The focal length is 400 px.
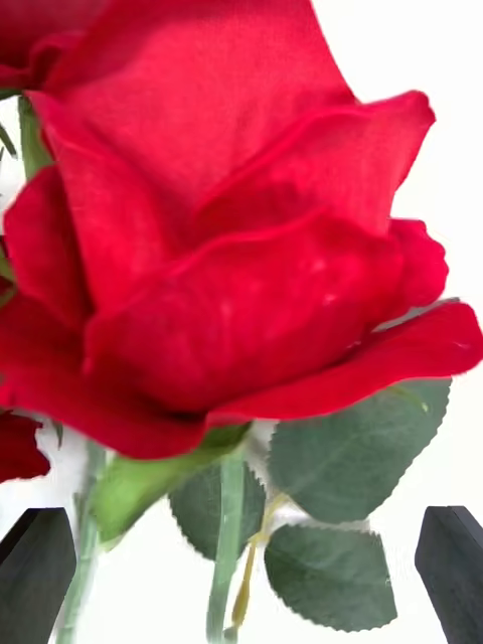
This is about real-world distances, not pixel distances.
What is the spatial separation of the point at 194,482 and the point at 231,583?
4.0 centimetres

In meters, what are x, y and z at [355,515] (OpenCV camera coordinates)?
(0.038, 0.061, 0.125)

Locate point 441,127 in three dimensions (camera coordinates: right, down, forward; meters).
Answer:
(0.054, -0.052, 0.104)

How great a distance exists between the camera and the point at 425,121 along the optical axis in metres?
0.103

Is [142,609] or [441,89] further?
[142,609]

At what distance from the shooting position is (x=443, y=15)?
0.100m

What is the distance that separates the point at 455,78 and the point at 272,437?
4.42 inches

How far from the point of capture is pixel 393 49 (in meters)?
0.103

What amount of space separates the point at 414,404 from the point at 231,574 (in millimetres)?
86

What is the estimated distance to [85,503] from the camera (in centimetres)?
14.4

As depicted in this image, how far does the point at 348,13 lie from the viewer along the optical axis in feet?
0.339

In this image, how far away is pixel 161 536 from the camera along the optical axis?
13.9 centimetres

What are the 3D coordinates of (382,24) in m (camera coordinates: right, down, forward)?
(0.038, -0.078, 0.102)

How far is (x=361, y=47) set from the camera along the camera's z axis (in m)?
0.104

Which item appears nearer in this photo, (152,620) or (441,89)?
(441,89)

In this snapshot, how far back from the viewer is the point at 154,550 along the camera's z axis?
0.141 meters

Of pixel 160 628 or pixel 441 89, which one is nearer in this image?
pixel 441 89

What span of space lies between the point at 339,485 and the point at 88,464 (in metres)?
0.087

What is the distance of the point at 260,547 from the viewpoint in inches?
5.27

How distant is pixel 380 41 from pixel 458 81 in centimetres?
2.3
